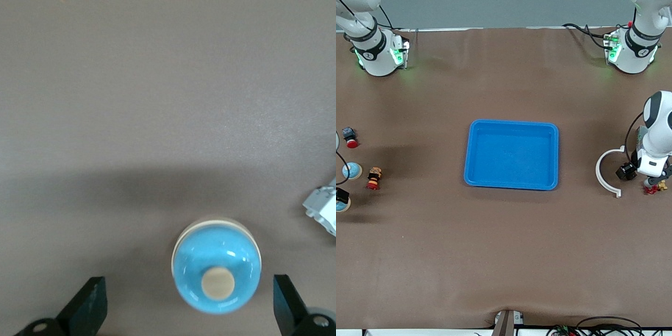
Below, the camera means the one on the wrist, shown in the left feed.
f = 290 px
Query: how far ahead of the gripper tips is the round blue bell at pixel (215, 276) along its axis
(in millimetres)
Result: About 7 millimetres.
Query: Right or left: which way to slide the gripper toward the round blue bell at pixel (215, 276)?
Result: Right.
